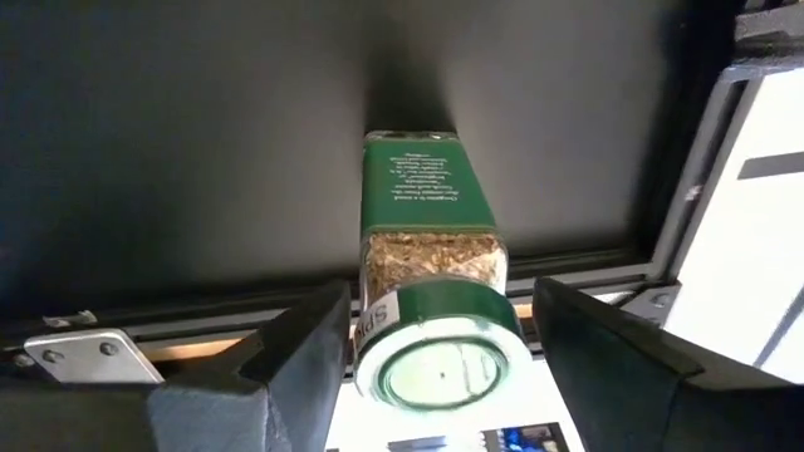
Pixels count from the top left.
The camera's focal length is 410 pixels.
Seen from the hand camera, aiming at the green-lidded spice jar at pixel (427, 215) calls for a shift up.
